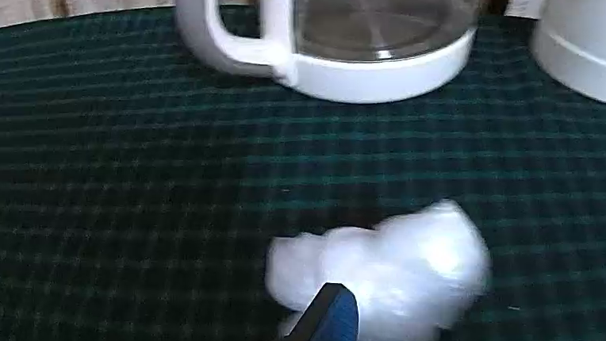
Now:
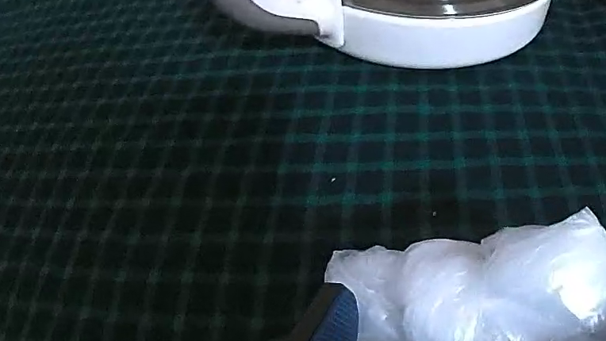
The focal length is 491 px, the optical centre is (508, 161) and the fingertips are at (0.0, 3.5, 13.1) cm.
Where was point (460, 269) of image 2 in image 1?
[360, 243]
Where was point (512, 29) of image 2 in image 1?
[436, 68]
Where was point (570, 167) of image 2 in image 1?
[474, 180]
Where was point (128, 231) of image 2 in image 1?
[124, 232]
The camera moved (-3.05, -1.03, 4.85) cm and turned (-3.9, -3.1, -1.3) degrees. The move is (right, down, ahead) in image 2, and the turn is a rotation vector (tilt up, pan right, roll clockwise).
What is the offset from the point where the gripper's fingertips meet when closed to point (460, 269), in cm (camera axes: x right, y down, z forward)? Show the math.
Same point in image 1: (360, 243)
Lens distortion: too large to triangulate
Estimated depth ≈ 11.8 cm
Right of the camera = (x − centre x) × depth ÷ focal length = (460 − 508) × 11.8 ÷ 491 = -1.2 cm
Down from the camera = (y − centre y) × depth ÷ focal length = (269 − 161) × 11.8 ÷ 491 = 2.6 cm
From the fingertips = (right, down, depth) − fingertips = (-1.2, 2.6, 11.8) − (0.0, 3.5, 13.1) = (-1.2, -0.9, -1.3) cm
Between the fingers? maybe
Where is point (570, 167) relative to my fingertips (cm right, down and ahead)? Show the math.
Same point in image 1: (474, 180)
Lens distortion: small
With the camera's turn undone = (474, 180) rotated by (3.9, 3.1, 1.3) degrees = (501, 146)
Parallax in x = 501 − 570 = -69 px
Pixels from centre = 501 − 508 = -7 px
Depth = (focal length × move right − pixels from centre × move ahead) ÷ parallax = (491 × (-3.05) − (-7) × 4.85) ÷ (-69) = (-1497.55 − (-33.95)) ÷ (-69) = -1463.6 ÷ (-69) = 21.2 cm
Right of the camera = (x − centre x) × depth ÷ focal length = (570 − 508) × 21.2 ÷ 491 = 2.7 cm
Down from the camera = (y − centre y) × depth ÷ focal length = (167 − 161) × 21.2 ÷ 491 = 0.3 cm
From the fingertips = (right, down, depth) − fingertips = (2.7, 0.3, 21.2) − (0.0, 3.5, 13.1) = (2.7, -3.2, 8.1) cm
Between the fingers? no
